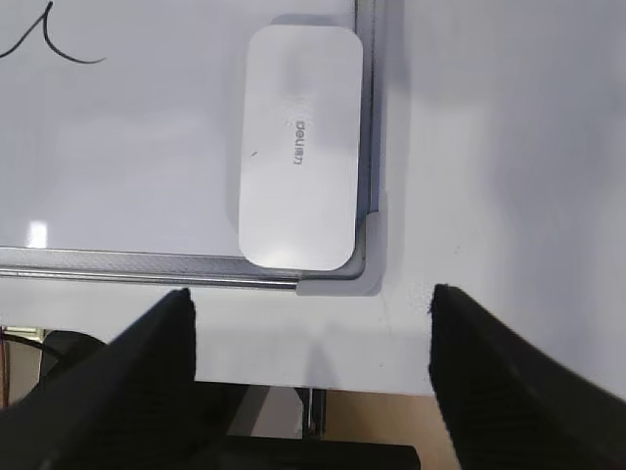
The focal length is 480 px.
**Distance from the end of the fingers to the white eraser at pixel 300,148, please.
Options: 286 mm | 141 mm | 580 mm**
141 mm

